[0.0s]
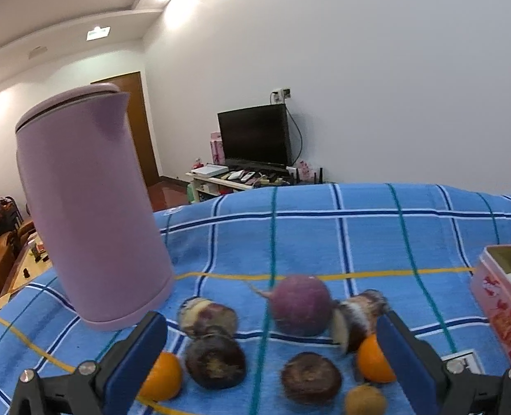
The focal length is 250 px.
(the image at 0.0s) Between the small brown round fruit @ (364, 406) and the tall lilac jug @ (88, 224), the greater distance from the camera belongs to the tall lilac jug.
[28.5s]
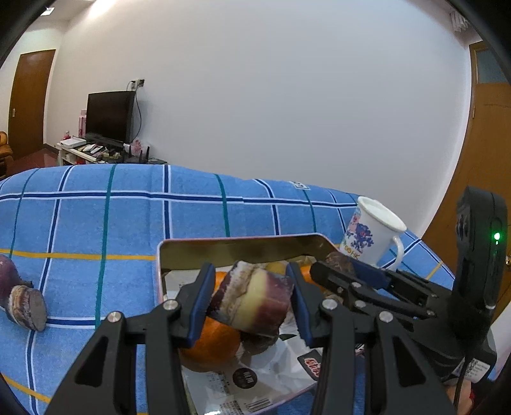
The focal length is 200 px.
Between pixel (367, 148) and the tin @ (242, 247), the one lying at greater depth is pixel (367, 148).
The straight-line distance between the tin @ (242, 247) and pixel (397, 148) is 122.2 cm.
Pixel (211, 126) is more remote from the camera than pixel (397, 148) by 29.9 cm.
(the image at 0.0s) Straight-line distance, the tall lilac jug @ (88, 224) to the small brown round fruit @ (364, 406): 24.6 cm.
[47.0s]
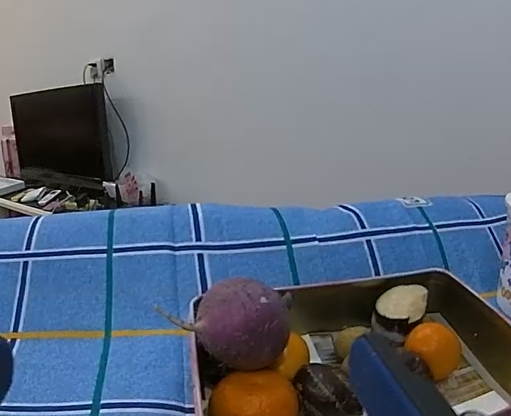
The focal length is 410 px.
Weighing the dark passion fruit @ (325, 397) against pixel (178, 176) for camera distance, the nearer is the dark passion fruit @ (325, 397).
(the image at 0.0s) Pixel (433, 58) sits 85.6 cm from the camera.
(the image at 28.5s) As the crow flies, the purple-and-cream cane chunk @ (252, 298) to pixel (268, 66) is 128.0 cm.
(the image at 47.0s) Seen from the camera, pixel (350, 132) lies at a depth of 128.6 cm.
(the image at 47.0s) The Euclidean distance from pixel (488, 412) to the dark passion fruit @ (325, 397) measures 11.6 cm.
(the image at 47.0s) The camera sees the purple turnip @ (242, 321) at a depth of 19.3 cm.
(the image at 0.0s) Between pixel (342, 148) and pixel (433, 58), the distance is 81.9 cm.
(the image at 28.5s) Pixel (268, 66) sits 92.4 cm from the camera.
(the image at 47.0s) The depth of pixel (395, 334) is 25.6 cm.
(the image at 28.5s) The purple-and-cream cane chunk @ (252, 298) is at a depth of 8.3 cm.
